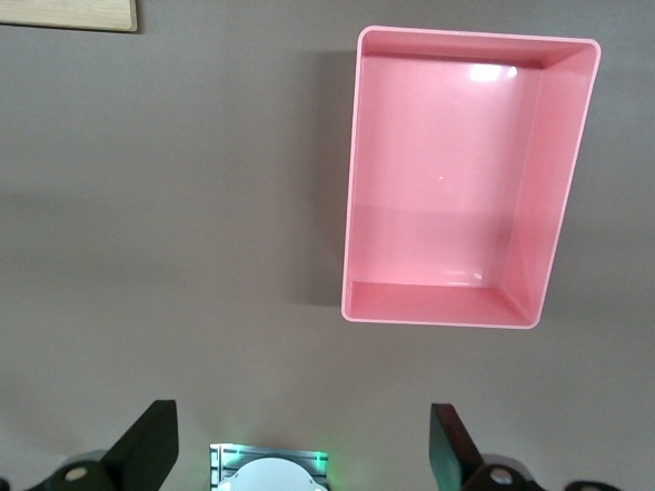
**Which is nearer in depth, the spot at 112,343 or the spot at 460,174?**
The spot at 460,174.

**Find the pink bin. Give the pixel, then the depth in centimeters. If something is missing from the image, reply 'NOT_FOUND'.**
553,187, 48.0cm

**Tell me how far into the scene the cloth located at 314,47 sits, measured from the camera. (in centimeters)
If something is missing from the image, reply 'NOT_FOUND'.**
NOT_FOUND

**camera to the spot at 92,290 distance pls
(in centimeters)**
62.1cm.

